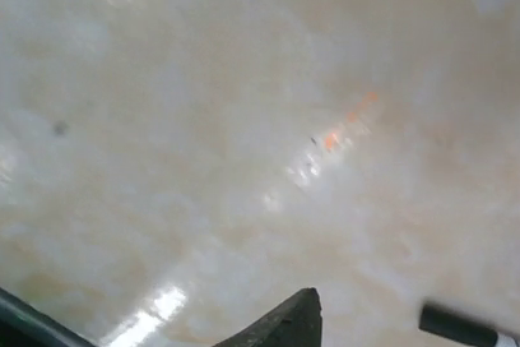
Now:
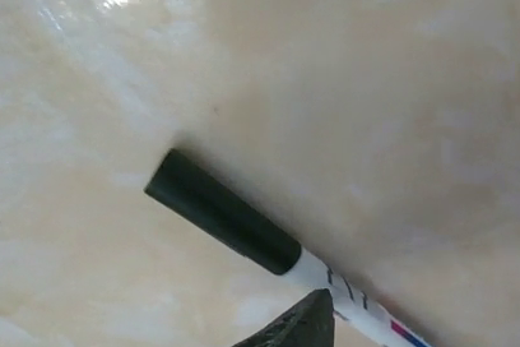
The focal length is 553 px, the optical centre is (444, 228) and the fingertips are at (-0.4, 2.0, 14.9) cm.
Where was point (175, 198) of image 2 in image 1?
[432, 326]
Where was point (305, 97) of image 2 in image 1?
[475, 262]
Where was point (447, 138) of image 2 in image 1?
out of view
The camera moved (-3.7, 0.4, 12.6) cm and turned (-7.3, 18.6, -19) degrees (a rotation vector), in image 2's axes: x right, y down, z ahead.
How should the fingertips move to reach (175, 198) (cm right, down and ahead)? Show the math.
In image 1: (432, 326)
Lens distortion: small
Corrected for the turn = (432, 326) rotated by (7.3, -18.6, 19) degrees = (227, 219)
Shift in x = 227 - 175 = 52 px
Pixels from centre = 227 - 444 = -217 px
Depth = (focal length * move right - pixels from centre * move ahead) / shift = (553 * (-3.7) - (-217) * 12.6) / 52 = (-2046.1 - (-2734.2)) / 52 = 688.1 / 52 = 13.2 cm
Right of the camera = (x - centre x) * depth / focal length = (175 - 444) * 13.2 / 553 = -6.4 cm
Down from the camera = (y - centre y) * depth / focal length = (198 - 228) * 13.2 / 553 = -0.7 cm
Offset = (right, down, depth) - fingertips = (-6.4, -0.7, 13.2) - (-0.4, 2.0, 14.9) = (-6.0, -2.7, -1.7) cm
If I closed now, would that point be between the fingertips? no
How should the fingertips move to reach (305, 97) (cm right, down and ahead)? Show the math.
In image 1: (475, 262)
Lens distortion: small
Corrected for the turn = (475, 262) rotated by (7.3, -18.6, 19) degrees = (293, 170)
Shift in y = 170 - 97 = 73 px
Pixels from centre = 170 - 228 = -58 px
Depth = (focal length * move down - pixels from centre * move ahead) / shift = (553 * 0.4 - (-58) * 12.6) / 73 = (221.2 - (-730.8)) / 73 = 952 / 73 = 13.0 cm
Right of the camera = (x - centre x) * depth / focal length = (305 - 444) * 13.0 / 553 = -3.3 cm
Down from the camera = (y - centre y) * depth / focal length = (97 - 228) * 13.0 / 553 = -3.1 cm
Offset = (right, down, depth) - fingertips = (-3.3, -3.1, 13.0) - (-0.4, 2.0, 14.9) = (-2.9, -5.1, -1.9) cm
If I closed now, would that point be between the fingertips? no
